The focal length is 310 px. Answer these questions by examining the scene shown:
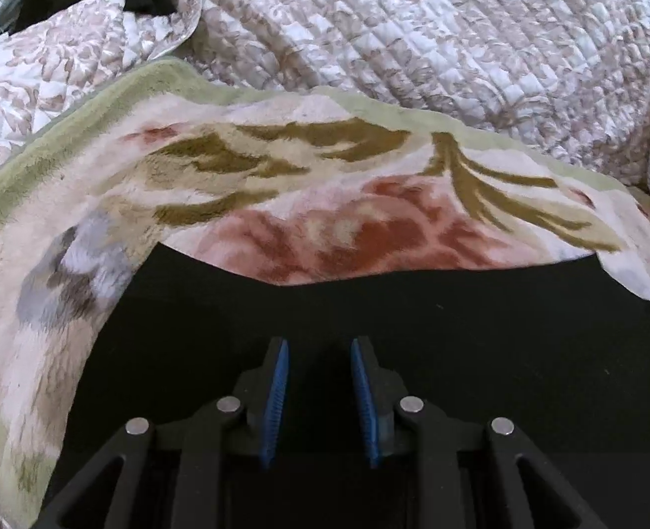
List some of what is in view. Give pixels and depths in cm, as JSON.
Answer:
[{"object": "black pants", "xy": [422, 347], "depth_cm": 13.8}, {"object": "floral blanket", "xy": [273, 202], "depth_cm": 21.1}]

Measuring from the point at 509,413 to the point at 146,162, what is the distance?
26.1 centimetres

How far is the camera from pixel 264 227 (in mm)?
197

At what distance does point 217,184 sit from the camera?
7.68 inches

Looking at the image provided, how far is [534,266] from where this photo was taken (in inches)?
6.96

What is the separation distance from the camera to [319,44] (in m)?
0.329

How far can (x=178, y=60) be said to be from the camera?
0.300m

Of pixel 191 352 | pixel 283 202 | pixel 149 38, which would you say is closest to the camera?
pixel 191 352

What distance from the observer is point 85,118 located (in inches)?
7.53

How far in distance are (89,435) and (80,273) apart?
0.083m

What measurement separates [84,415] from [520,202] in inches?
14.24

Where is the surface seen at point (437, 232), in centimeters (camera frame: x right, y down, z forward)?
(7.6, -2.2, 19.6)

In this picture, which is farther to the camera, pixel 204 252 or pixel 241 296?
pixel 204 252

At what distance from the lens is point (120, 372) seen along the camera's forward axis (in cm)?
10.3

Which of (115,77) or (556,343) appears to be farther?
(115,77)

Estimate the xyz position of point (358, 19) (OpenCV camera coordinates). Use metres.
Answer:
(0.047, -0.322, 0.306)

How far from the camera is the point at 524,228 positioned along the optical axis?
0.229 meters

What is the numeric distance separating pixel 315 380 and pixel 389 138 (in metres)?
0.264
